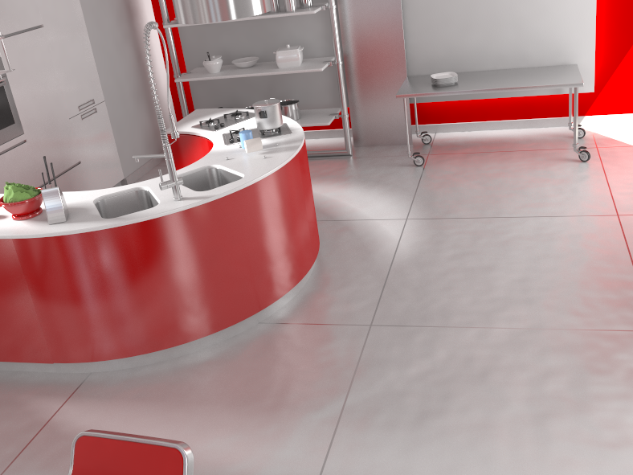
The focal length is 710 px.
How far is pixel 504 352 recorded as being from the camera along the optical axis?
3690mm

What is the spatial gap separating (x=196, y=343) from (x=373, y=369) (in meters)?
1.05

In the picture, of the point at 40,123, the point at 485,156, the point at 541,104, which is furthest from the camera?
the point at 541,104

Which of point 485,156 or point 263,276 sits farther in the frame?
point 485,156

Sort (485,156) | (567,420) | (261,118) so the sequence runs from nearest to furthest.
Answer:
(567,420) < (261,118) < (485,156)

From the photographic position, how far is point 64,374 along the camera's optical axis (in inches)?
160

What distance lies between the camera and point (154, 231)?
12.2 feet

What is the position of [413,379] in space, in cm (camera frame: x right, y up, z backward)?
(49, -71, -359)

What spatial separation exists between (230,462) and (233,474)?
0.08 metres

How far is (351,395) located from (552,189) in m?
2.88

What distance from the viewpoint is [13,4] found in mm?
5464

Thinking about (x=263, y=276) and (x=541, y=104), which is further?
(x=541, y=104)

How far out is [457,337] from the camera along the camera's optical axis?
12.7 feet

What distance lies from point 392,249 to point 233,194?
58.4 inches

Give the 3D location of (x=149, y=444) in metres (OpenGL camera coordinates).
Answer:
(-0.48, -0.60, -2.08)

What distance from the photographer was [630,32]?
6.45 metres

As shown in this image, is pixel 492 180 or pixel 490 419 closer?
pixel 490 419

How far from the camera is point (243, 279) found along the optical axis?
13.4 feet

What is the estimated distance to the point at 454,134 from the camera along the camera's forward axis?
7.17 meters

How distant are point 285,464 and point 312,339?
3.26ft

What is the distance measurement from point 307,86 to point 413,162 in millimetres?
1416

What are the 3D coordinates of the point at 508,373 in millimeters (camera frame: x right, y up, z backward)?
(953, -672, -3527)

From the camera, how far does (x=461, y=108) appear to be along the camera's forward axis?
23.4 feet
